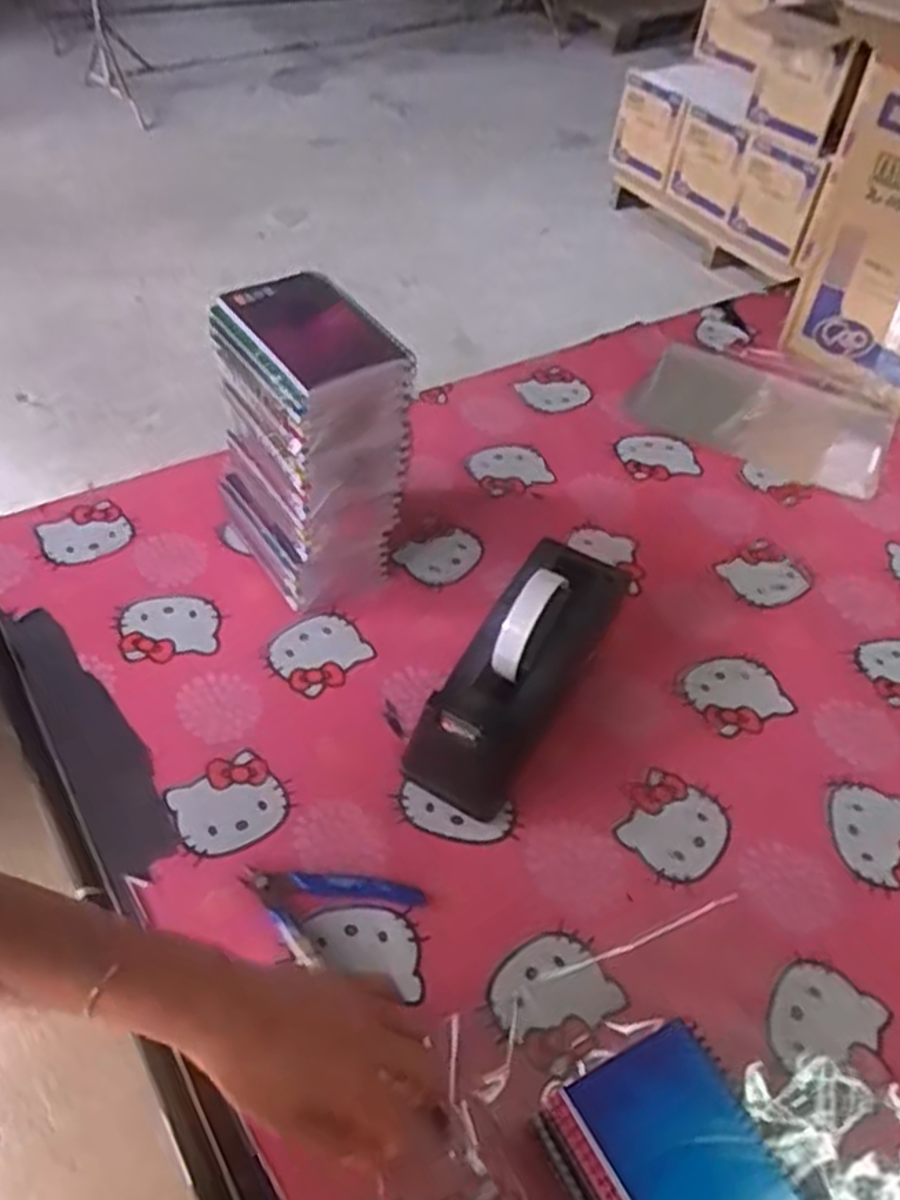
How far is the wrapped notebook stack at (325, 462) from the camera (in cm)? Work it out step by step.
Edge pixels: (299, 272), (327, 608)
Actual span ≈ 26.2 cm
Apparent span = √((327 - 299)² + (608 - 272)²) = 337 px
Focal length ≈ 930 px
Depth = focal length × actual span / apparent span = 930 × 26.2 / 337 = 72.3 cm
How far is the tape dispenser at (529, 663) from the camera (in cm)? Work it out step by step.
Edge pixels: (582, 554), (438, 799)
Actual span ≈ 20.5 cm
Apparent span = √((582 - 438)² + (799 - 554)²) = 284 px
Depth = focal length × actual span / apparent span = 930 × 20.5 / 284 = 67.1 cm
